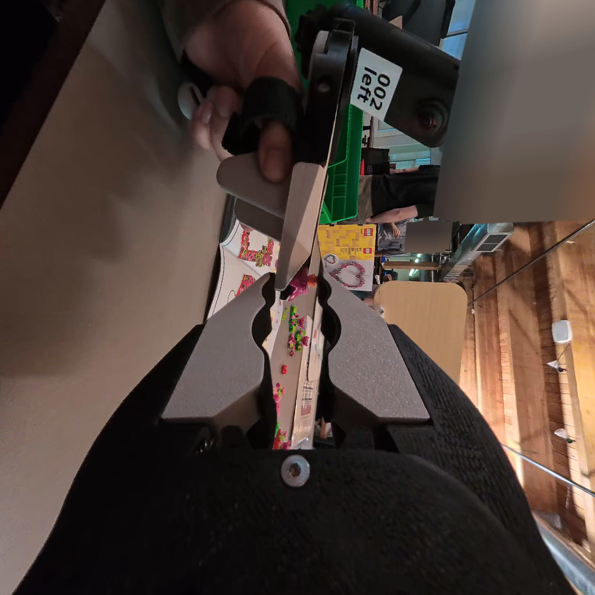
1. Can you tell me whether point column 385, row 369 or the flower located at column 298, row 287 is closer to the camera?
point column 385, row 369
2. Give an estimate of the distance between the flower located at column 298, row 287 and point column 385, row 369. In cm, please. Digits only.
7.4
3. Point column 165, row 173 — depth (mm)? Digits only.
175
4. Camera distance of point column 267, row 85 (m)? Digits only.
0.121
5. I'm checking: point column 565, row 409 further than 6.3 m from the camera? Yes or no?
No
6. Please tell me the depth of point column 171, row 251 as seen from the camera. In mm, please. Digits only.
185
